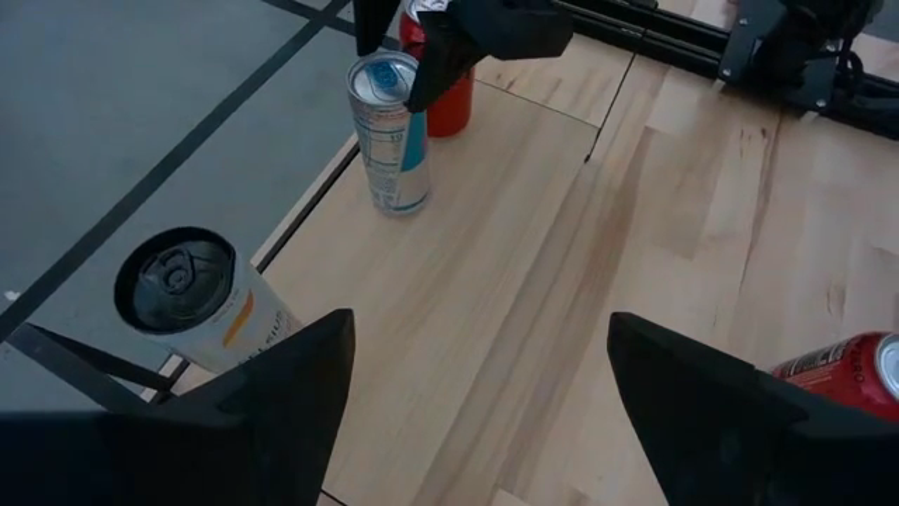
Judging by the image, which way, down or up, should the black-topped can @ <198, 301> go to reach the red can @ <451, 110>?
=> Up.
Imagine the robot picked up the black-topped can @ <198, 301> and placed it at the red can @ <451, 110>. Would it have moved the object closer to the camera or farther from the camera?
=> Farther.
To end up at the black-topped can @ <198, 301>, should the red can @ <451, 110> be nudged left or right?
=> Left.
